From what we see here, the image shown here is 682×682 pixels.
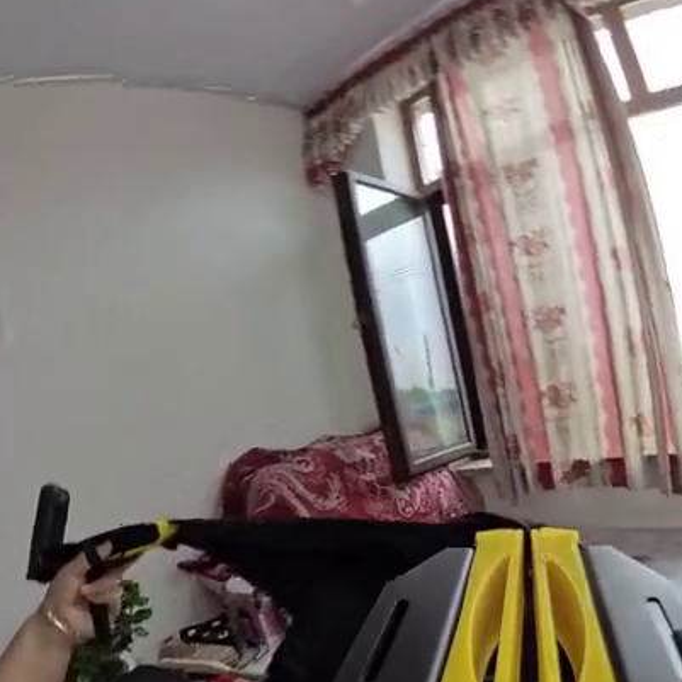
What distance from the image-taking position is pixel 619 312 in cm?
186.1

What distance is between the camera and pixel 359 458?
7.728ft

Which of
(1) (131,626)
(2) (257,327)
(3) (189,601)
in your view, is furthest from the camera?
(2) (257,327)

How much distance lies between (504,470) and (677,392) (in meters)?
0.985

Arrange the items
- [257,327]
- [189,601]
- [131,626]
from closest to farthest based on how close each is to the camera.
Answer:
[131,626] < [189,601] < [257,327]

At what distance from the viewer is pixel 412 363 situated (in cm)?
261.8

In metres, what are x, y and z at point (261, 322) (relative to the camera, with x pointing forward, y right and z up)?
(2.803, -0.444, 0.116)

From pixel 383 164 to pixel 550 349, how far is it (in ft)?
5.207

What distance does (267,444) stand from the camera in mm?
2575

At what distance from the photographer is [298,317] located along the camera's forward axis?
2947mm

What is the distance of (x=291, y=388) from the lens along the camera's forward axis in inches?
109.36

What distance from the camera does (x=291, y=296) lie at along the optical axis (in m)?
2.965

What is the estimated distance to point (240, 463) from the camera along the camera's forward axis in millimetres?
2402

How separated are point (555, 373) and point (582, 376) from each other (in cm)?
13.9

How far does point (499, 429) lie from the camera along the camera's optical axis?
2309 millimetres

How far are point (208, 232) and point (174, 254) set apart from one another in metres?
0.246

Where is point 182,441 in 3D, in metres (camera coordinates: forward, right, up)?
(2.350, -0.789, -0.434)

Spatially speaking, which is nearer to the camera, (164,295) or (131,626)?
(131,626)

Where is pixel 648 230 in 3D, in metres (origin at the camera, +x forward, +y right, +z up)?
(1.804, 1.227, 0.573)

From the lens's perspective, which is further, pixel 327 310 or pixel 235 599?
pixel 327 310

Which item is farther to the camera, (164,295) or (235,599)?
(164,295)

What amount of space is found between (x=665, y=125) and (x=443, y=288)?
4.938 feet

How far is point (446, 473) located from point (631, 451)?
106.0cm
